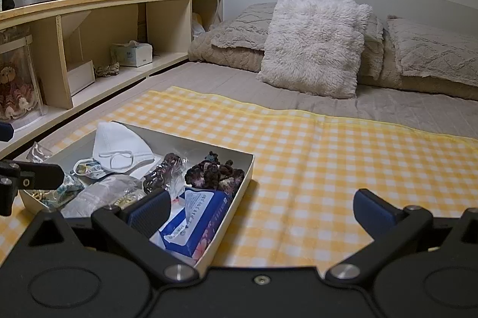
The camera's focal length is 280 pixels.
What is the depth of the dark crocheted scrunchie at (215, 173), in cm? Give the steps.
Real span: about 7.7 cm
Edge pixels: (193, 165), (239, 185)
Span in pixels = sqrt((239 - 193)^2 + (185 - 165)^2) = 50 px
Depth = focal length * real span / span in pixels = 280 * 7.7 / 50 = 43.1 cm
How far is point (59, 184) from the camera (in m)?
0.161
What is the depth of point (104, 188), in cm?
37.5
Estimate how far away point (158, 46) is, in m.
1.241
